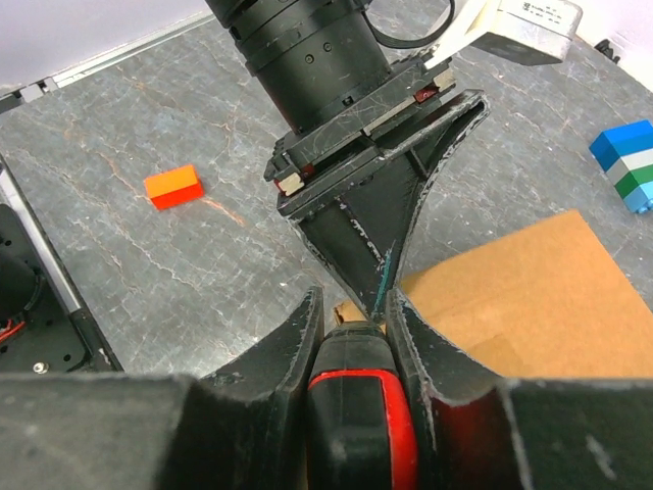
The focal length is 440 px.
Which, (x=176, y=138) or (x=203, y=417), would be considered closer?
(x=203, y=417)

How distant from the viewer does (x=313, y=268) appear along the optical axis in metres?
0.45

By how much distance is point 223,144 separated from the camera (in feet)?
1.70

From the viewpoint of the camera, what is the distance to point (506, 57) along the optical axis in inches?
8.18

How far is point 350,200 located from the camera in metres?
0.20

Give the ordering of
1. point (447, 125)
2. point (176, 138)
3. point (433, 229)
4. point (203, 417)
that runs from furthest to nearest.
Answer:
point (176, 138), point (433, 229), point (447, 125), point (203, 417)

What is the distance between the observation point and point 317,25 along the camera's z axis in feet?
0.60

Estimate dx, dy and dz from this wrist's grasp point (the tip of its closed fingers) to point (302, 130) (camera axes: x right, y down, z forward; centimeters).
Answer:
(-2.1, -7.0, 5.6)

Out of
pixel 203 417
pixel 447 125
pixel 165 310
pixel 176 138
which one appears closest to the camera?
pixel 203 417

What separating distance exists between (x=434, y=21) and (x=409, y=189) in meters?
0.51

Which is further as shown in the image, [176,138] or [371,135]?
[176,138]

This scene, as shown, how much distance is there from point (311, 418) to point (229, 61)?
0.57 m

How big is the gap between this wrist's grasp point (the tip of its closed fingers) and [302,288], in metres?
0.30

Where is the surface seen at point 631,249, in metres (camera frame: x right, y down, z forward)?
(0.332, 0.005, 0.453)

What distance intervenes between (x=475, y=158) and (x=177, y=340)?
0.38 meters

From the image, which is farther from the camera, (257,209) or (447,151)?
(257,209)

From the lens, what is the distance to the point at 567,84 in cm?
55.5

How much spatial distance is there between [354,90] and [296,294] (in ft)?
0.91

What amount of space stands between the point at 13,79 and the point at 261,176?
36.4 cm

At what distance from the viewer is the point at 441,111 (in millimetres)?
186

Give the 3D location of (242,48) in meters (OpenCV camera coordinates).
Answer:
(-0.036, -0.086, 0.196)

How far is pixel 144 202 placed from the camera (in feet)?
1.60

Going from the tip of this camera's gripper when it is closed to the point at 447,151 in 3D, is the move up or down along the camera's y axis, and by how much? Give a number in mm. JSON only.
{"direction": "up", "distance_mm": 59}

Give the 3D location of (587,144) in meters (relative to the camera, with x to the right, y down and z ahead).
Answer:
(0.319, -0.123, 0.513)

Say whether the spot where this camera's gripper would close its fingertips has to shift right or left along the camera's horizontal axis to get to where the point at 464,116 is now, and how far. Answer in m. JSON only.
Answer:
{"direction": "right", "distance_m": 0.049}

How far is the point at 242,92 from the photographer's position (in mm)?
551

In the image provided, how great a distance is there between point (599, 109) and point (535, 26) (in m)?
0.44
